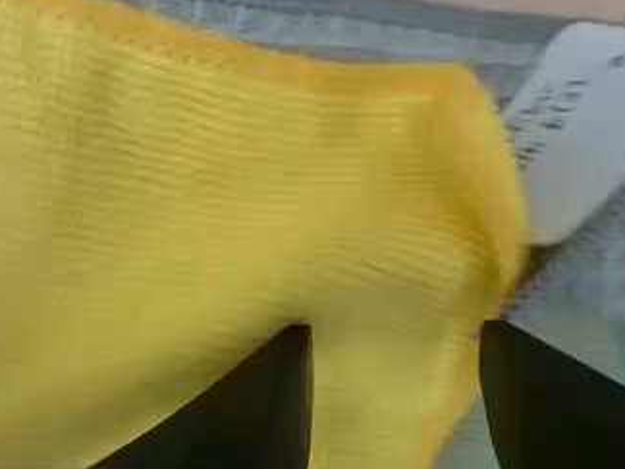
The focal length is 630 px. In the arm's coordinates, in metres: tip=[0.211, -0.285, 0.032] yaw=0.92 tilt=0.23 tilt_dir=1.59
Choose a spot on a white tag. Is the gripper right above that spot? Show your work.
White tag: pixel (589, 110)
Going straight down, the gripper lands at: (388, 344)
Offset right in the image ≈ 0.043 m
Offset up in the image ≈ 0.041 m
Image right, in the arm's axes = (cos(yaw), sin(yaw)) = (cos(0.92), sin(0.92)) = (0.606, 0.796)
Image up, in the arm's axes = (-sin(yaw), cos(yaw)) = (-0.796, 0.606)
Move = offset right * image right + offset up * image up = 0.043 * (0.606, 0.796) + 0.041 * (-0.796, 0.606) = (-0.007, 0.059) m
Goal = tip + move = (0.211, -0.285) + (-0.007, 0.059) = (0.204, -0.226) m
Distance to move = sqrt((-0.007)^2 + 0.059^2) = 0.059 m
Lined up (within 0.02 m)? 0.059 >= 0.02, so no
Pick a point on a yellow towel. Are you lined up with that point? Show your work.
Yellow towel: pixel (49, 188)
Going straight down, the gripper lands at: (388, 344)
Offset right in the image ≈ -0.054 m
Offset up in the image ≈ 0.030 m
Image right, in the arm's axes = (cos(yaw), sin(yaw)) = (cos(0.92), sin(0.92)) = (0.606, 0.796)
Image up, in the arm's axes = (-sin(yaw), cos(yaw)) = (-0.796, 0.606)
Move = offset right * image right + offset up * image up = -0.054 * (0.606, 0.796) + 0.030 * (-0.796, 0.606) = (-0.057, -0.025) m
Goal = tip + move = (0.211, -0.285) + (-0.057, -0.025) = (0.154, -0.310) m
Distance to move = sqrt((-0.057)^2 + (-0.025)^2) = 0.062 m
Lined up (within 0.02 m)? 0.062 >= 0.02, so no
